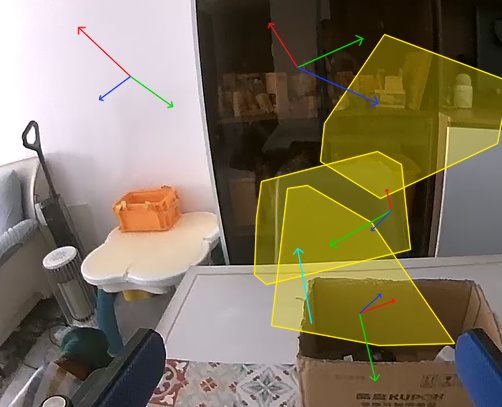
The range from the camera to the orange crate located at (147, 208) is 1.60 m.
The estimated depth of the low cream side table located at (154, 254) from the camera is 1.44 m.
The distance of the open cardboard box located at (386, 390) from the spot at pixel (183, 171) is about 1.54 m.
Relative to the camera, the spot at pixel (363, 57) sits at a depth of 1.15 m.
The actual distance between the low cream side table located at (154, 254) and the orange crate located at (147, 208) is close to 0.25 m.
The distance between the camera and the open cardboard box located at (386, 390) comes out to 0.33 m.
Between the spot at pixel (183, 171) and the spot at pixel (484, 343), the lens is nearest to the spot at pixel (484, 343).
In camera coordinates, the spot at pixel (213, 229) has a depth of 1.57 m.
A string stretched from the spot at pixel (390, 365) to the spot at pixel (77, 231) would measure 2.10 m.
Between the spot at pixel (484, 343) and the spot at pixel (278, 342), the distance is 0.52 m.
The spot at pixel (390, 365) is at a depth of 0.31 m.
